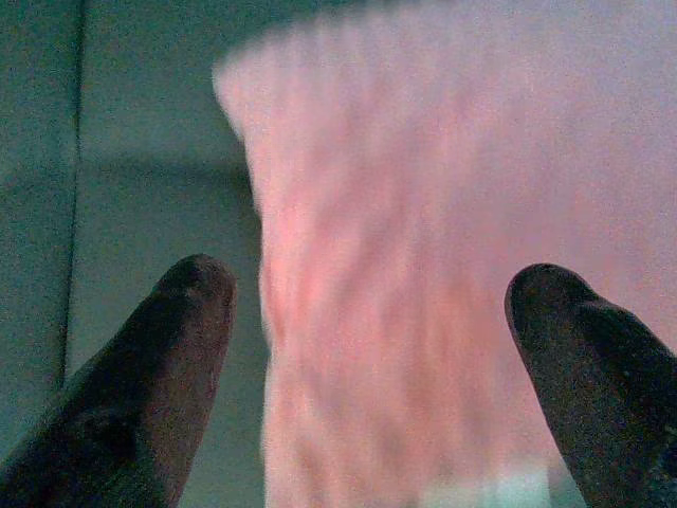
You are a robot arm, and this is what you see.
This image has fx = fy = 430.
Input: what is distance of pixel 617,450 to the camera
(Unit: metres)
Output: 0.067 metres.
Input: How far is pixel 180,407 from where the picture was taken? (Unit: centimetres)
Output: 7.2 centimetres.
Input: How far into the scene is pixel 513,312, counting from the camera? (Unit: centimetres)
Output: 10.2 centimetres.
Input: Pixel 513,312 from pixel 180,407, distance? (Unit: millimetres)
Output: 75 millimetres.
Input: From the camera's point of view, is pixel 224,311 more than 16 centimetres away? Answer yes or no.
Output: No.
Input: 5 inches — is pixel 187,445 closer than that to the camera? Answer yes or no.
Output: Yes.
